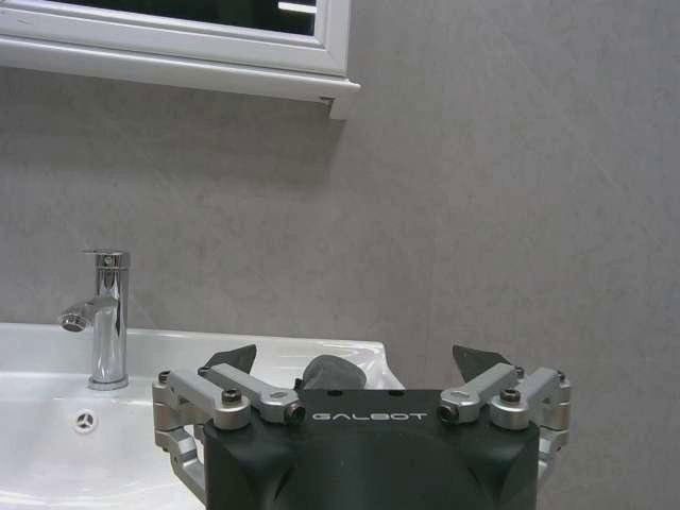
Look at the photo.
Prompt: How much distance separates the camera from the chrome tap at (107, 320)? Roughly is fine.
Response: approximately 22 inches

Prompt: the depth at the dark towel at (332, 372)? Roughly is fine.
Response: approximately 21 inches

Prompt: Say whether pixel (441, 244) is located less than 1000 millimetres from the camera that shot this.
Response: yes

